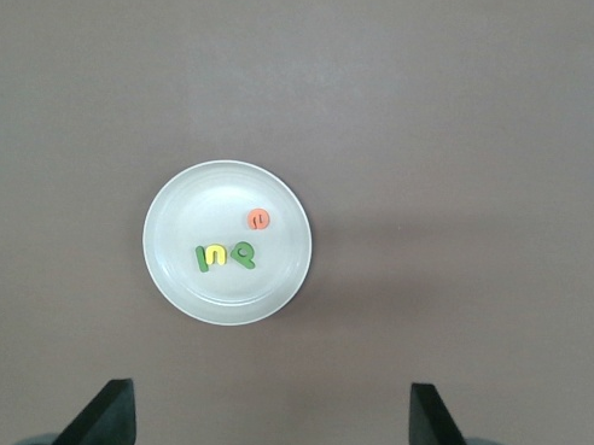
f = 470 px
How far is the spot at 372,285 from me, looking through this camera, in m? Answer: approximately 0.577 meters
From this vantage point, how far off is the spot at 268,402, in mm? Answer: approximately 606 millimeters
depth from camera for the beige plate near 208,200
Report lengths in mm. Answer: approximately 564 millimeters
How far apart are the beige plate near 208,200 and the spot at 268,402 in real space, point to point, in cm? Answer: approximately 27.2 centimeters
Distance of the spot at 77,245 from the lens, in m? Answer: approximately 0.583 meters
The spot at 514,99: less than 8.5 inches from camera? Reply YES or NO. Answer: NO
